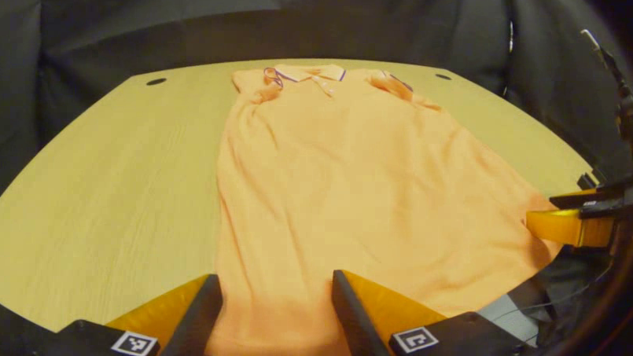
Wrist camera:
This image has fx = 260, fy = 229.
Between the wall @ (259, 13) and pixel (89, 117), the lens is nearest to pixel (89, 117).
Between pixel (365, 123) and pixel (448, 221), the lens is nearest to pixel (448, 221).
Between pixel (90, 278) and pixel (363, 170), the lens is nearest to pixel (90, 278).
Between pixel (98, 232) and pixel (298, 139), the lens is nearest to pixel (98, 232).
